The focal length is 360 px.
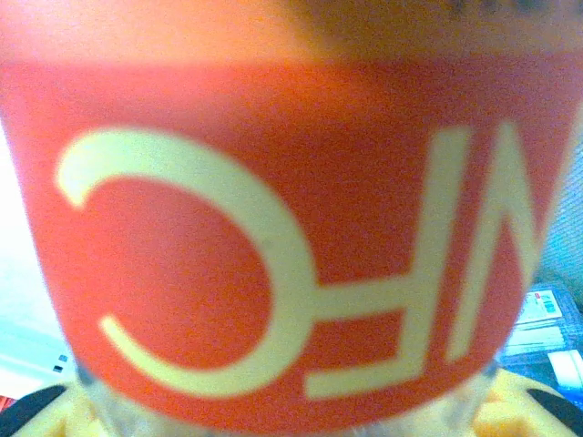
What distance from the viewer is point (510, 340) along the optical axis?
315 millimetres

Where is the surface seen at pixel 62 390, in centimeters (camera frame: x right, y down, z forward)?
(-4.1, 3.1, 6.2)

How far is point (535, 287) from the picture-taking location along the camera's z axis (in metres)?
0.32

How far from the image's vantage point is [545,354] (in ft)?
0.98

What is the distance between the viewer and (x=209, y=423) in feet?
0.19

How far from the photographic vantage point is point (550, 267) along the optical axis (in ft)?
1.06

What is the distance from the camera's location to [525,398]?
60mm

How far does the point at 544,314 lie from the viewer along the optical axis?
0.987ft

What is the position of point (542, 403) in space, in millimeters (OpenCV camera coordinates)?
(41, 31, 59)

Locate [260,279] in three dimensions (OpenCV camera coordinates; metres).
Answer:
(-0.005, 0.009, 0.049)

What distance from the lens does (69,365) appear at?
1.160 ft

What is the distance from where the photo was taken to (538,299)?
1.019 ft
